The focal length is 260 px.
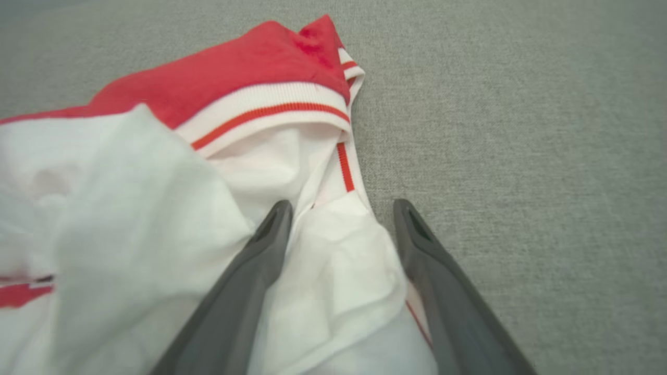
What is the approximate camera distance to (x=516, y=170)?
0.109m

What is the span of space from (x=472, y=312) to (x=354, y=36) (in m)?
0.161

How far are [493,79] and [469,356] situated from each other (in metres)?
0.137

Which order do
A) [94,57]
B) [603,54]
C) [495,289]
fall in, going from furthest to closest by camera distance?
[94,57] > [603,54] > [495,289]

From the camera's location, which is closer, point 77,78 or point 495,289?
point 495,289

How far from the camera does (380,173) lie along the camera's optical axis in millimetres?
111

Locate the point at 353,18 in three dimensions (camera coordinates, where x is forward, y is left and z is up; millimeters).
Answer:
(172, -14, 113)

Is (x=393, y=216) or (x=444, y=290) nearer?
(x=444, y=290)

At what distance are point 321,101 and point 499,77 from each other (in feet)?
0.344

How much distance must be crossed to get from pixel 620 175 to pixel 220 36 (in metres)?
0.231

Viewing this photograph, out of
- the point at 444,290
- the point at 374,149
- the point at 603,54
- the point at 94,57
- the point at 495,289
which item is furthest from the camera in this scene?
the point at 94,57

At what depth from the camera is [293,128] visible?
0.324ft

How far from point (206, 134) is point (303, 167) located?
3.9cm

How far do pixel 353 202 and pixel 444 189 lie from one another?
1.55 inches

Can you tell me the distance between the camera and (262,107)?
97 millimetres

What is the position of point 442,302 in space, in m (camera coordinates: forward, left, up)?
(0.066, -0.028, -0.030)

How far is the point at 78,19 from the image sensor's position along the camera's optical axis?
0.210 meters

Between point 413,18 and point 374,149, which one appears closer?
point 374,149

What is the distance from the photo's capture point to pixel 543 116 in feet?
0.405

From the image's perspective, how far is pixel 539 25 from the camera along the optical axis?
0.532ft

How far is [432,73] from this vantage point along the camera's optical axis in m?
0.140

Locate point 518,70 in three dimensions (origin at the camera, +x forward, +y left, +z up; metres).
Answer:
(0.140, -0.103, 0.064)

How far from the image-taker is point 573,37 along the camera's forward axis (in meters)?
0.156
